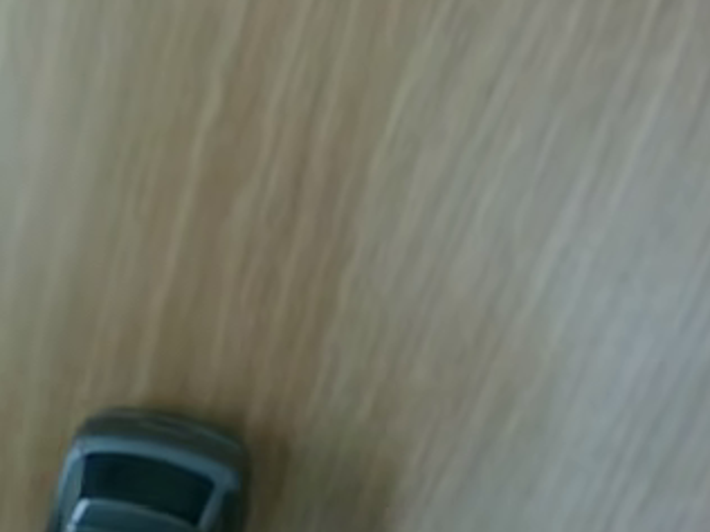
- Q: distance between point <248, 407> and point <428, 178>? Measure in m. A rough figure will do. Leave out the unit.
= 0.04
- Can you tell how far point <351, 322> is from the camera? Measure in m. A rough figure will do. Leave out the unit.
= 0.12
- How far does the camera sit from point <248, 407>? Measure in m. A rough figure will do. Leave out the unit.
= 0.13
- Tell me the distance from the camera to point <641, 472>. Measure in m. A rough figure will do. Leave out the unit.
= 0.13
- Compute the depth of point <158, 207> in camera coordinates. Measure in m. A rough figure will do. Leave out the unit.
= 0.12
- Give me the depth of point <684, 250>. Measure in m. A rough figure will do. Leave out the unit.
= 0.13
- In this photo, does point <55, 46> lie less than 0.087 metres from the point the shot was taken from?
= No.
- distance from point <351, 322> to point <55, 46>? Measure in m. A rough figure will do. Leave out the unit.
= 0.06
